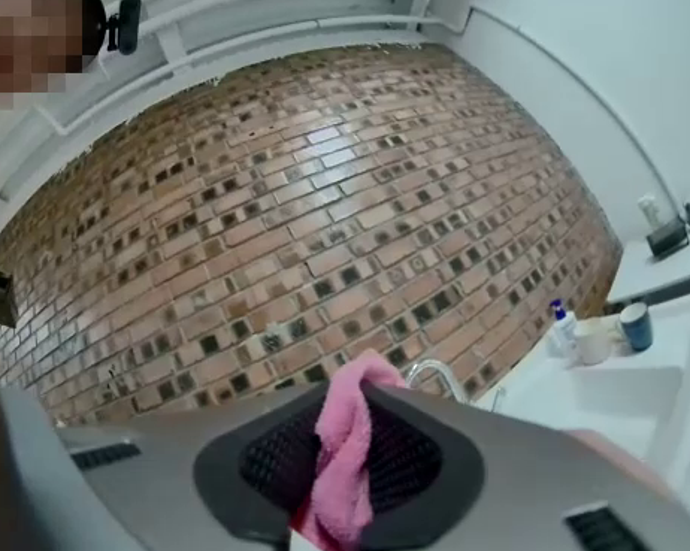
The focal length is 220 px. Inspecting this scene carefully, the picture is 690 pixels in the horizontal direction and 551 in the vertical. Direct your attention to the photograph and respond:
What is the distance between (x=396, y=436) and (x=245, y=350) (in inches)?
20.94

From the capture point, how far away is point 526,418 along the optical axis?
415 millimetres

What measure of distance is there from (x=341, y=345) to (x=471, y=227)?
545 mm

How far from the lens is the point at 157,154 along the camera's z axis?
649 mm

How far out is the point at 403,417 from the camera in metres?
0.07

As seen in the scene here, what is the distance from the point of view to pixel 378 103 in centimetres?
79.0

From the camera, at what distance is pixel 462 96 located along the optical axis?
2.891ft

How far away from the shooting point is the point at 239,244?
0.59m

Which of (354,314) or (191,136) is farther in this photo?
(191,136)

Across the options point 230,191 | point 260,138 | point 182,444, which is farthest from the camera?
point 260,138

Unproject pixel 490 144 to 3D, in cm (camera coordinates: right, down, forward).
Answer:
(64.0, -57.0, 79.6)

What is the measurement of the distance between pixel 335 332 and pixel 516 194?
0.85m

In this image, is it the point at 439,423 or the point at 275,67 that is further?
the point at 275,67

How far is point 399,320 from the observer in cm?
57.3

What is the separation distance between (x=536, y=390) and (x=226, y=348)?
0.83 m

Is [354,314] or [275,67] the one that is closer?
[354,314]

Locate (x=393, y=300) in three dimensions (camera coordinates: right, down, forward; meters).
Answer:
(0.128, 0.067, 0.584)

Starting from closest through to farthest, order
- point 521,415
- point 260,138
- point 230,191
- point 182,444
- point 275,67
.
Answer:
1. point 182,444
2. point 521,415
3. point 230,191
4. point 260,138
5. point 275,67

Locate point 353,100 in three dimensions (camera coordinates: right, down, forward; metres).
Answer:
(0.035, -0.720, 0.783)

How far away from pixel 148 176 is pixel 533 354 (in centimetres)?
143.5

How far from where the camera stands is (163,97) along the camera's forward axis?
2.450 feet

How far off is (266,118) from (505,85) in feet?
4.65

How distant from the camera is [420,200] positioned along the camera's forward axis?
0.67 m
